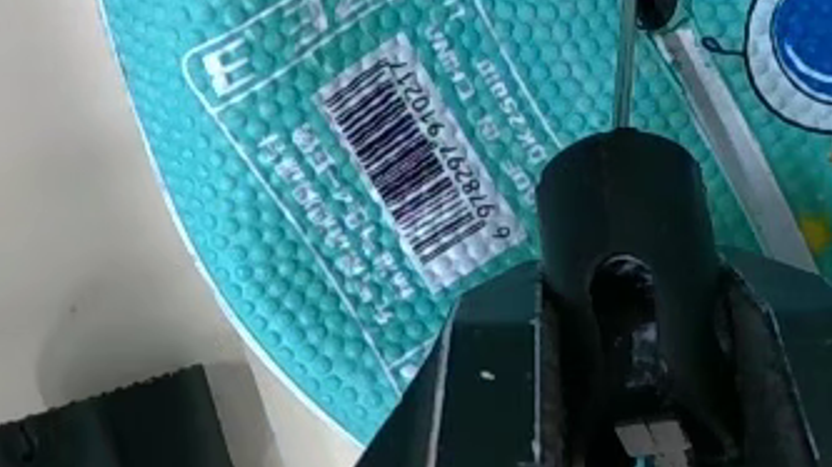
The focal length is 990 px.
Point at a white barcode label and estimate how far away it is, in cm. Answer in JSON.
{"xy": [393, 121], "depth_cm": 12.0}
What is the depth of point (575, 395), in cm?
8.6
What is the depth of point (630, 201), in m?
0.093
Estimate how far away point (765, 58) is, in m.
0.120
